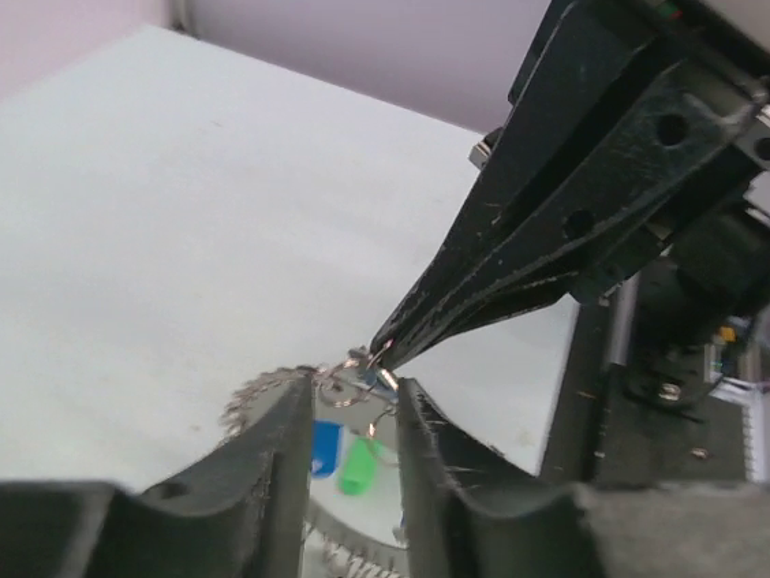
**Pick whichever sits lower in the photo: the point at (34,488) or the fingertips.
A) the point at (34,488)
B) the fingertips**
A

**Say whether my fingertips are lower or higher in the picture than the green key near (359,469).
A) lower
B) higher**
B

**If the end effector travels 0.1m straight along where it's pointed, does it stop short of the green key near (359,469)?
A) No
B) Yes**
A

